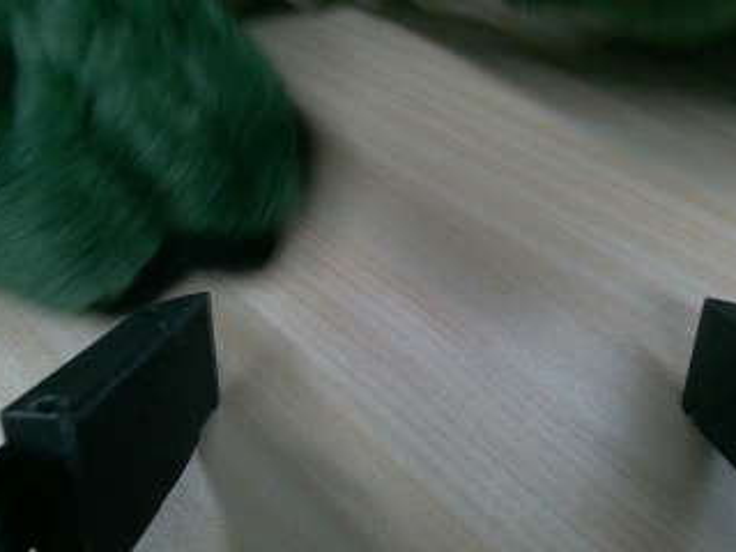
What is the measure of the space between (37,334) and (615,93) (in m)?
0.155

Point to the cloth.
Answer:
[86,148]

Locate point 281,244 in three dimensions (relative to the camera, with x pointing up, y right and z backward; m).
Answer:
(0.007, -0.020, -0.118)

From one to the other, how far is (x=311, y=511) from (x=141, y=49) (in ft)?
0.308

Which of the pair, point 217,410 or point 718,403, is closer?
point 718,403

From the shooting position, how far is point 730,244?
0.111 meters

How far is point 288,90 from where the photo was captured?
14.0 cm

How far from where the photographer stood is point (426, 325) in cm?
10.7

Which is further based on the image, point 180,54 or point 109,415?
point 180,54

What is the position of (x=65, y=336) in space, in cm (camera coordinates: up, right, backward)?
(-1.3, -6.4, -11.0)

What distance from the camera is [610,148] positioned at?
0.126 m

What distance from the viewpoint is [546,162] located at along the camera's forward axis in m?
0.125

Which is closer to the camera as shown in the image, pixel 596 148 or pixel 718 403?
pixel 718 403

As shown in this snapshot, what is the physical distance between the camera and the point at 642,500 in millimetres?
89

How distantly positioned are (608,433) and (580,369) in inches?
0.53

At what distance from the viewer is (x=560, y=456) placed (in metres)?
0.093

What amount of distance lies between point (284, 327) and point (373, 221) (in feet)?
0.107

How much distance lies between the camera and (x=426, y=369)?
0.336 feet
